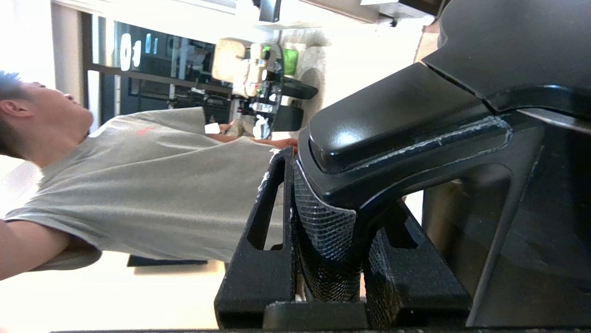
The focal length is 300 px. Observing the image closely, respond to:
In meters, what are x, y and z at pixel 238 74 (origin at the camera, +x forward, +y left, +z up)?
(3.834, 0.750, 1.238)

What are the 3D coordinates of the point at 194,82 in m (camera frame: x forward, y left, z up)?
(4.327, 1.483, 1.292)

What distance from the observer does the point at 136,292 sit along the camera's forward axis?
2.40 m

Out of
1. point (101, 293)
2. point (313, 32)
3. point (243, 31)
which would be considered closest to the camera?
point (101, 293)

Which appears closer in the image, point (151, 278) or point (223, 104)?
point (151, 278)

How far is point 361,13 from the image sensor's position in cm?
165.1

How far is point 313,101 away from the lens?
2.76m

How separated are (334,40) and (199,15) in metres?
2.00

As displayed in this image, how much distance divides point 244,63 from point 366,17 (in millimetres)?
2265

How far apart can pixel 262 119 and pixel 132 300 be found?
1837 mm

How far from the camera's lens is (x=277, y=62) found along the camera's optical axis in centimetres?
262.2

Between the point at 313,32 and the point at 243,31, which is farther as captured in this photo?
the point at 243,31

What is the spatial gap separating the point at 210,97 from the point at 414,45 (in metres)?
3.60

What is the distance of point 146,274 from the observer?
8.484ft

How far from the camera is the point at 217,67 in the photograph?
378.8cm

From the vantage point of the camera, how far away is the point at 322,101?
8.565ft

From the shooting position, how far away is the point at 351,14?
162.9 cm

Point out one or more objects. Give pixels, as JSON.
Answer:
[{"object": "person", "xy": [139, 185]}]
